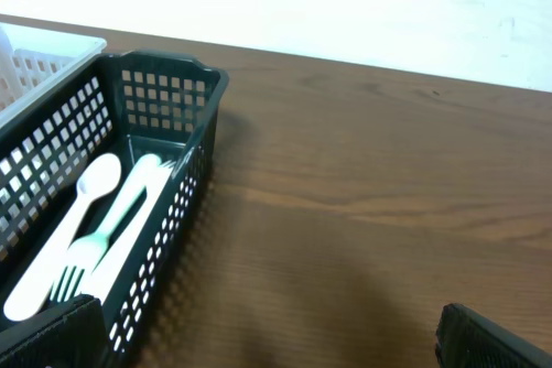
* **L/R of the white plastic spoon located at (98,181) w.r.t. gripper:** Left.
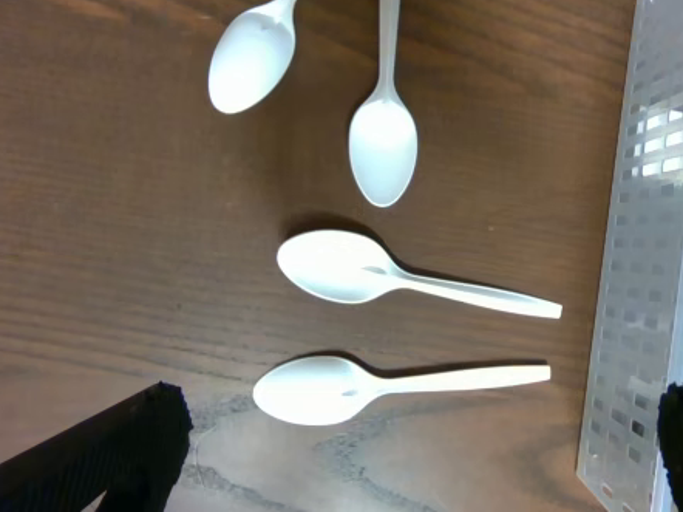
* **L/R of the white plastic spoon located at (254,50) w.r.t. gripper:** Left.
